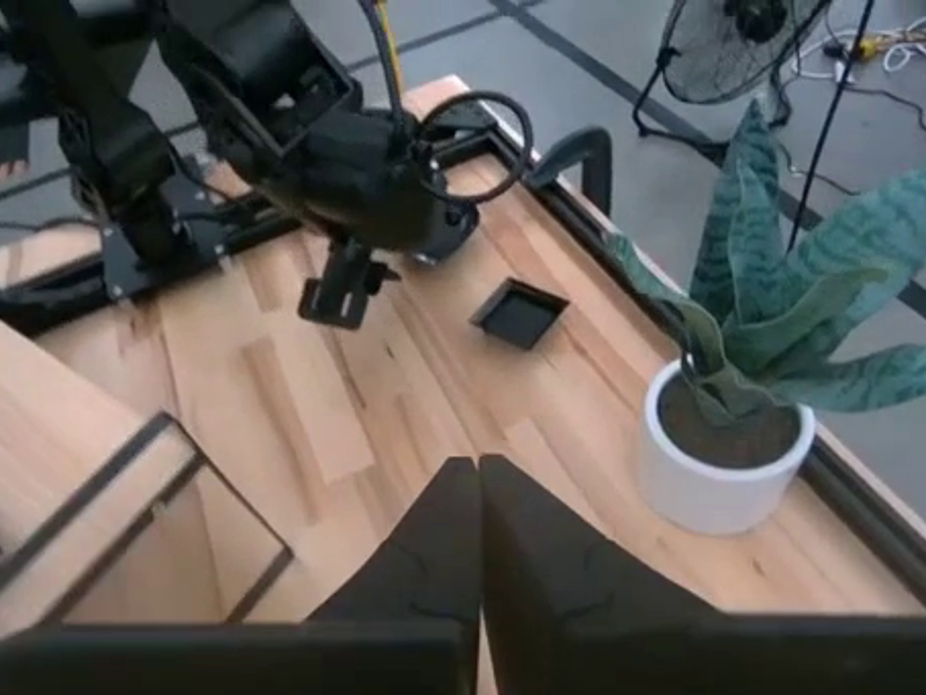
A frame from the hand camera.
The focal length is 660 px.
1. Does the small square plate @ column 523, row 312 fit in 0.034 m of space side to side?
no
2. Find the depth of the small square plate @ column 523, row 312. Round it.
56 cm
